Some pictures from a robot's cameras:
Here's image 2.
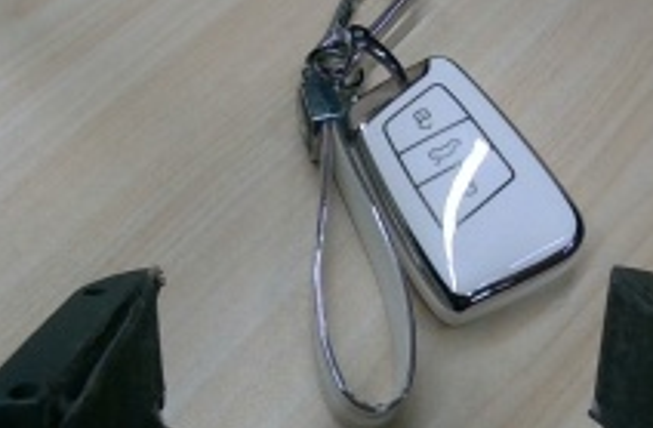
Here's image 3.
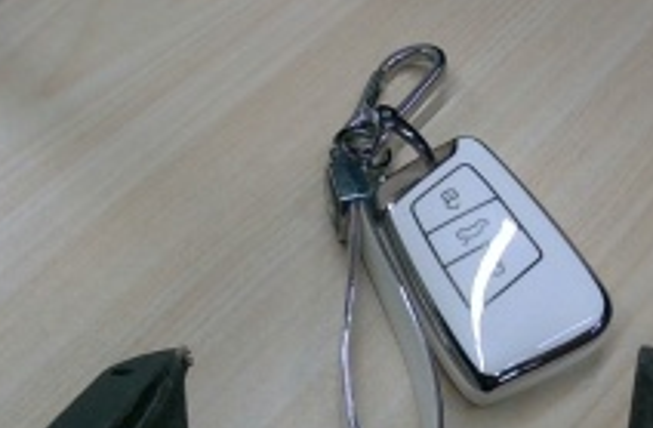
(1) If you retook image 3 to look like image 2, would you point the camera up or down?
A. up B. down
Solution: B.
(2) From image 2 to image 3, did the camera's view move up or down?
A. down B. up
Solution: B.
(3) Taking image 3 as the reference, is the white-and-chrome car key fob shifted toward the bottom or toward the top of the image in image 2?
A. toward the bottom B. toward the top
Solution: B.
